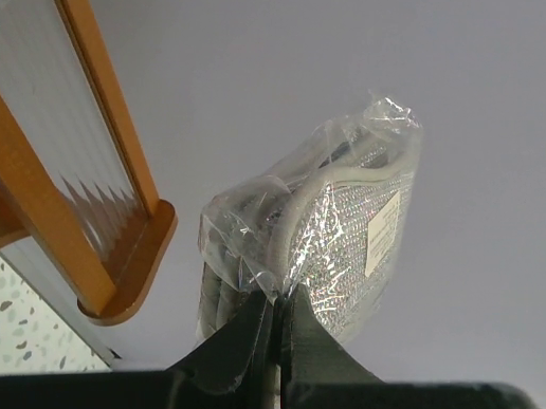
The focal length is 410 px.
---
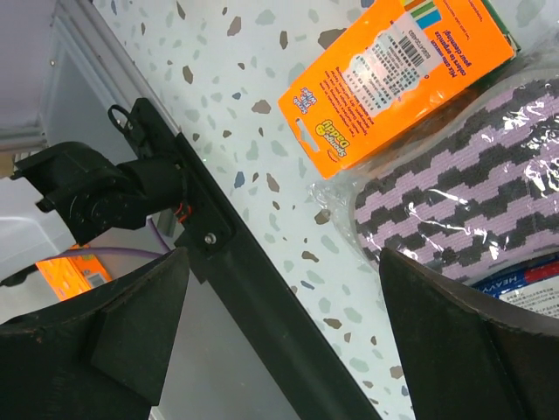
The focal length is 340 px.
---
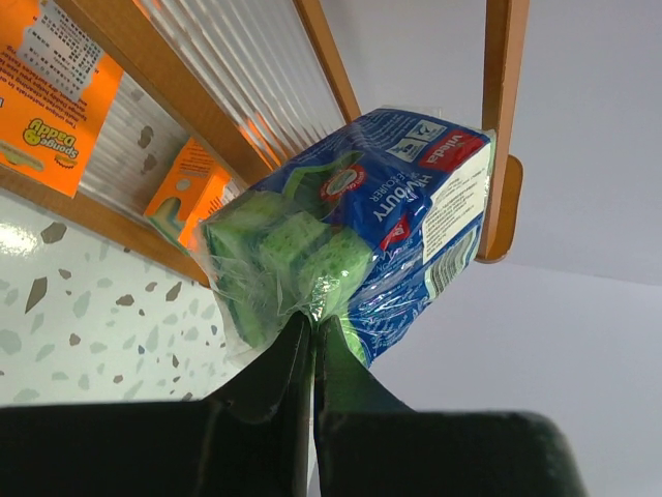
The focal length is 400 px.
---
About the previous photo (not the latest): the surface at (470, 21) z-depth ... 169 millimetres
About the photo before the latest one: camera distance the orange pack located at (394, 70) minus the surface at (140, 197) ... -142 millimetres
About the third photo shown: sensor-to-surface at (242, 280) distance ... 147 millimetres
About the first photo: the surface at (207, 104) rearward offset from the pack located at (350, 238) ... 187 millimetres
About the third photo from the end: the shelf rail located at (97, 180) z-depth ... 262 millimetres
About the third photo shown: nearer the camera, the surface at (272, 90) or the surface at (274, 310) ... the surface at (274, 310)
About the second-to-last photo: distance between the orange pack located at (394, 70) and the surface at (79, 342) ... 197 millimetres
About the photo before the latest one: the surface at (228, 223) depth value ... 383 millimetres
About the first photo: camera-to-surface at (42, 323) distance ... 643 millimetres
